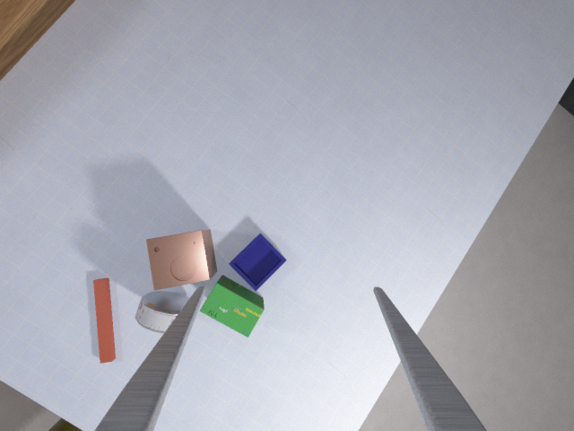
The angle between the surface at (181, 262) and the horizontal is 1 deg.
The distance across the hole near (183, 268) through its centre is 38 mm.
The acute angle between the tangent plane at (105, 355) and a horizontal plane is 0 deg.
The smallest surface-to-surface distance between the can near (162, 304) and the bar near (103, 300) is 66 mm.
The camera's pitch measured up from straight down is 7 deg.
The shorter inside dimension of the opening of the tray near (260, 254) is 54 mm.
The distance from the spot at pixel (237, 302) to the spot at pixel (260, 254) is 96 mm.
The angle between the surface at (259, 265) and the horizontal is 0 deg.
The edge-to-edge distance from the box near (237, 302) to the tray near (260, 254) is 8 mm.
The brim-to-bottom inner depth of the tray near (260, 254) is 15 mm.
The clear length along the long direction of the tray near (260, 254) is 63 mm.
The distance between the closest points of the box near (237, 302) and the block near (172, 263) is 11 mm.
